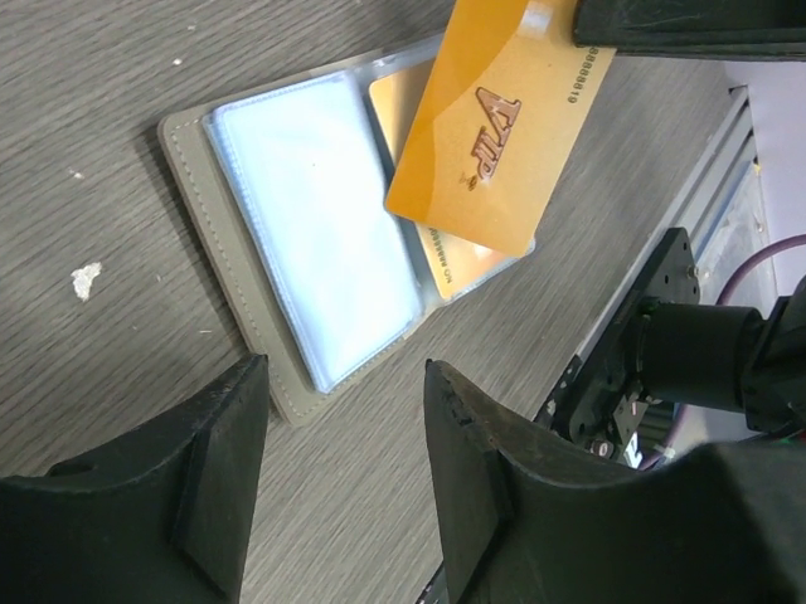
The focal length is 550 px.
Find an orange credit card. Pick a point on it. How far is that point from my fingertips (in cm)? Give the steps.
Where the fingertips would meet: at (344, 371), depth ~ 14.9 cm
Orange credit card: at (515, 81), depth ~ 17.8 cm
Ahead = object depth - fingertip depth = 17.8 - 14.9 = 2.9 cm
Right of the fingertips ~ 5.6 cm
Down from the fingertips ~ -9.2 cm
Straight-line distance = sqrt(ahead**2 + right**2 + down**2) = sqrt(2.9**2 + 5.6**2 + (-9.2)**2) = 11.2 cm
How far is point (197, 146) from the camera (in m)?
0.151
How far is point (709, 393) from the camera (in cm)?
30.6
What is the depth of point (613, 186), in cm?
33.7
